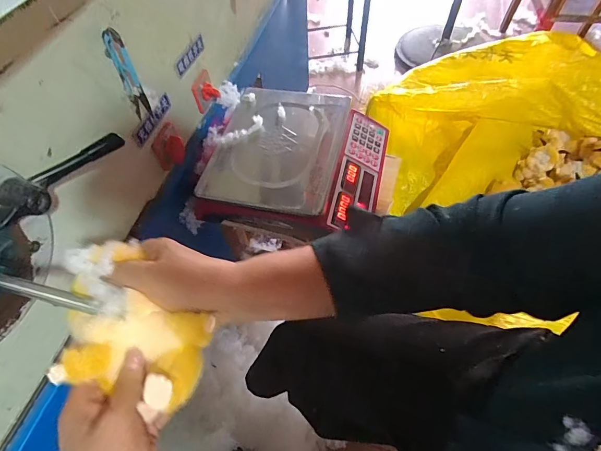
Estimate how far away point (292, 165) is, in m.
0.643
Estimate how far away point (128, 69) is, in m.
0.457
